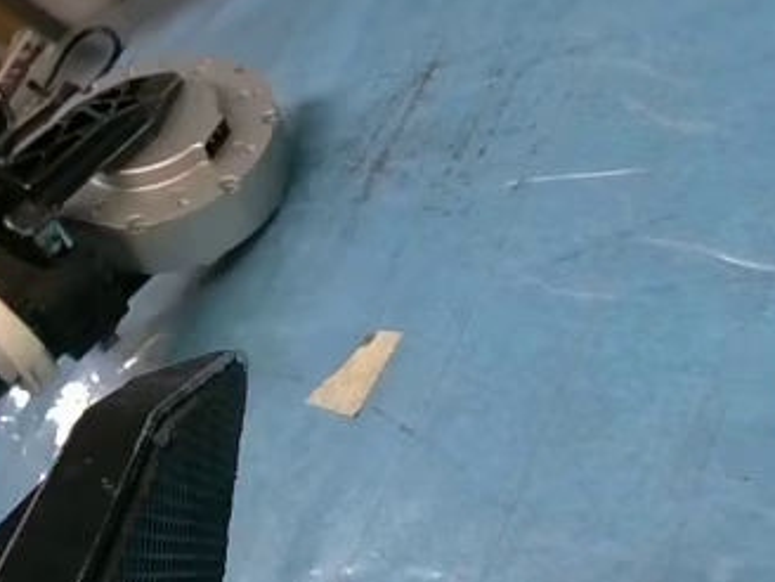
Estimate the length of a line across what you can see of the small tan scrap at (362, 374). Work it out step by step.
Real size ≈ 2.7 cm
Edges: (329, 408), (401, 336)
Apparent size = sqrt((401 - 329)^2 + (408 - 336)^2) = 102 px
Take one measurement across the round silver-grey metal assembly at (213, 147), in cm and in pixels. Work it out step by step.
Real size ≈ 8.4 cm
Edges: (126, 265), (263, 81)
Apparent size = sqrt((263 - 126)^2 + (265 - 81)^2) = 229 px
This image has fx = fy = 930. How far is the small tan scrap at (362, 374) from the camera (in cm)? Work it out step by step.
Distance from the camera = focal length * real size / apparent size = 930 * 2.7 / 102 = 24.6 cm
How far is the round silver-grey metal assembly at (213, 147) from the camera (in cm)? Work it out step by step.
Distance from the camera = focal length * real size / apparent size = 930 * 8.4 / 229 = 34.1 cm
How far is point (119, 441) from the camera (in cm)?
7.6
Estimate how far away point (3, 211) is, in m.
0.295
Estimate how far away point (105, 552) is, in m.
0.066
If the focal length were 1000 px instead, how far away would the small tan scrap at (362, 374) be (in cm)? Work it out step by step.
Distance from the camera = focal length * real size / apparent size = 1000 * 2.7 / 102 = 26.5 cm
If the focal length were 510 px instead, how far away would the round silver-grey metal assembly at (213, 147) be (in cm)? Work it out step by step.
Distance from the camera = focal length * real size / apparent size = 510 * 8.4 / 229 = 18.7 cm
